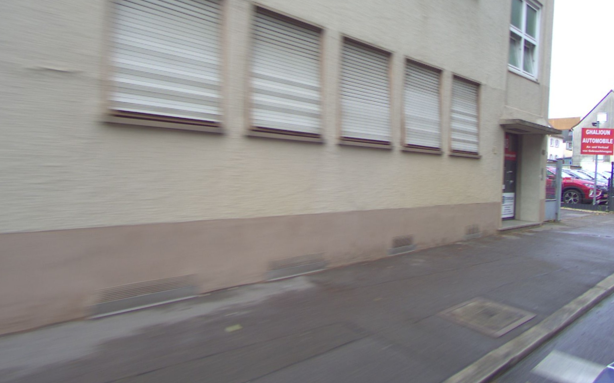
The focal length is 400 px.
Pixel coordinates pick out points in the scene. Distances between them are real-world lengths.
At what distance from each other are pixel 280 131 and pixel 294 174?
540 mm

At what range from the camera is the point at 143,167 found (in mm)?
3733

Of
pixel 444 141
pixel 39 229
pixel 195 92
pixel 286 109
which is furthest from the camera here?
pixel 444 141

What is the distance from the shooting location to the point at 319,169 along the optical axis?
517 cm

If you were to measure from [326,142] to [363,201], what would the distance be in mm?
1091

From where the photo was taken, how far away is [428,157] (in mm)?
6827

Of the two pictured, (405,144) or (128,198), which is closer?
(128,198)

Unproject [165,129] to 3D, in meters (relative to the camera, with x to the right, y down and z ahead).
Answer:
(-1.38, -0.59, 3.82)

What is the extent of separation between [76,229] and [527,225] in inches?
381

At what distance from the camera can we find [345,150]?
5.47 m

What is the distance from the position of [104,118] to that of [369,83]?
11.9ft

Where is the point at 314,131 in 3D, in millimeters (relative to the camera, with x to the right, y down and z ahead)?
(89, -742, 5047)

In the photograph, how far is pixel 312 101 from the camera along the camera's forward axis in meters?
5.01

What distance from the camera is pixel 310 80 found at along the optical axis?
5.01 m

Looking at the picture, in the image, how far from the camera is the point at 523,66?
9.42m

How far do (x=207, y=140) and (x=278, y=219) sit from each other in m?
1.27

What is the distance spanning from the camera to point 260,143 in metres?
4.56

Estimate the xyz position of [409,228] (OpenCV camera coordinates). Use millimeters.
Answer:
(1675, 579, 6569)

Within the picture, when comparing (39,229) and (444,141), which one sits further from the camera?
(444,141)

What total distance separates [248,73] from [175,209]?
1.63 m

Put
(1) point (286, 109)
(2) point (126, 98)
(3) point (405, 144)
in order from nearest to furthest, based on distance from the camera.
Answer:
(2) point (126, 98) < (1) point (286, 109) < (3) point (405, 144)

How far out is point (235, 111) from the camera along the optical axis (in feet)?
14.1

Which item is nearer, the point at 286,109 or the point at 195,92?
the point at 195,92
